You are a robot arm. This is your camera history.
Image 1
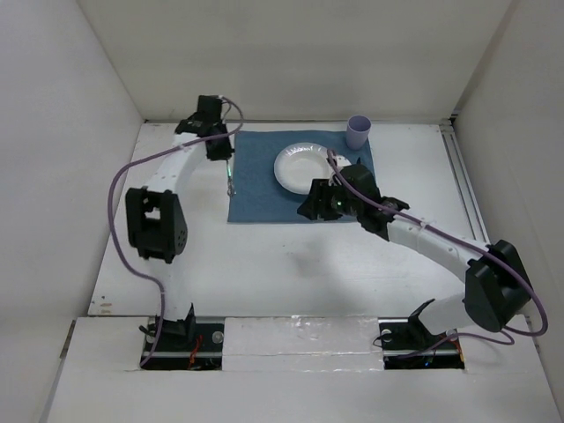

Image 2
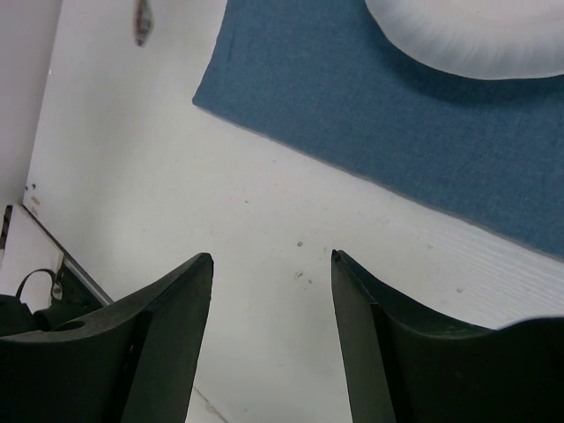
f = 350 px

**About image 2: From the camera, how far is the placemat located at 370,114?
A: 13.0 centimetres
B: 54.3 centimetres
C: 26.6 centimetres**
C

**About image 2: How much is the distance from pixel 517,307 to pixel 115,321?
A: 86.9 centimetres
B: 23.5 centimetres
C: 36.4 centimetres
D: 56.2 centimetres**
B

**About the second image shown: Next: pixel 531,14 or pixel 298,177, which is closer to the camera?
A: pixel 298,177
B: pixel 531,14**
B

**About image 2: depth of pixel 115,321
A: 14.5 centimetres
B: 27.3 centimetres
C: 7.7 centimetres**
C

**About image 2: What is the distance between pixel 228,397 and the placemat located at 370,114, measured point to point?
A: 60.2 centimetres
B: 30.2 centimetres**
B

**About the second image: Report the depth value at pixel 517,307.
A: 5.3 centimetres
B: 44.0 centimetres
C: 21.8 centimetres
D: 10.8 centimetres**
C

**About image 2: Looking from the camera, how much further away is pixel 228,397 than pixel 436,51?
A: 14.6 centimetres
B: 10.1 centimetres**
A

